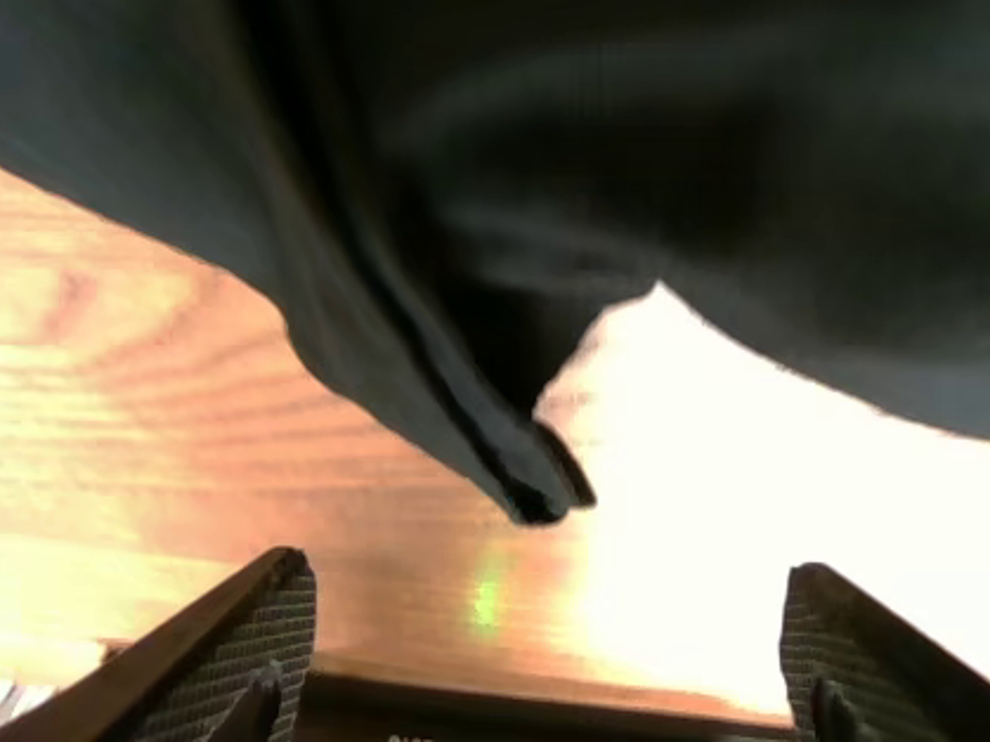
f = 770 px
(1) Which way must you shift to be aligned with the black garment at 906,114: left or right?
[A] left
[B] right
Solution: B
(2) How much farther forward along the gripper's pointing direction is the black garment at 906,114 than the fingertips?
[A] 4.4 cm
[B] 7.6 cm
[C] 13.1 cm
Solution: A
